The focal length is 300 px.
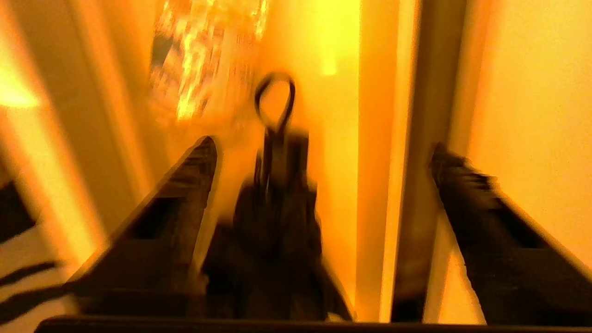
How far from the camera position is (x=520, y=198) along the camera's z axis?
20.7cm

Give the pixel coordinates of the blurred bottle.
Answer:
(204, 60)
